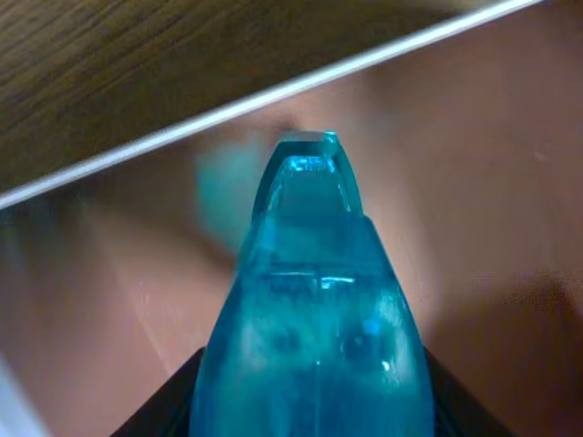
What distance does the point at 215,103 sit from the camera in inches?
7.45

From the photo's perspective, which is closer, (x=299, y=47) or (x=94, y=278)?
(x=299, y=47)

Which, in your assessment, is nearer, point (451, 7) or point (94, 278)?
point (451, 7)

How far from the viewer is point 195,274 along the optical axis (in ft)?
0.68

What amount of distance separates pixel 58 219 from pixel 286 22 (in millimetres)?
130

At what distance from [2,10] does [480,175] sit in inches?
8.27

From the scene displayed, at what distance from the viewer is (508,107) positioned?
0.609 feet

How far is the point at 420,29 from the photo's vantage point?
181 mm

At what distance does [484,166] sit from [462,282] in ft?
0.18

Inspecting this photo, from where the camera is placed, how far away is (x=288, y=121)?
0.19m

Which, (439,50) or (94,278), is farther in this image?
(94,278)

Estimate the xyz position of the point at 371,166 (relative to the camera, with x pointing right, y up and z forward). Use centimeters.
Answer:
(3.5, 2.3, 19.4)

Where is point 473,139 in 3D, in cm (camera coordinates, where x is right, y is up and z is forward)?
(8.0, 3.4, 19.0)

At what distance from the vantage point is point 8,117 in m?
0.19

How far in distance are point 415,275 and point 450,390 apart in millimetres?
140

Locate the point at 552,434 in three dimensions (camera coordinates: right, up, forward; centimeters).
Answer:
(12.6, -10.5, 20.9)

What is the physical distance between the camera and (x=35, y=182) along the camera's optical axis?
0.650ft

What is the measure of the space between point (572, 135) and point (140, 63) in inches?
7.41

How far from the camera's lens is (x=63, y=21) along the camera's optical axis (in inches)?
7.20

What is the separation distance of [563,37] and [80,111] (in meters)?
0.20

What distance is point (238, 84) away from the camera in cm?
18.7
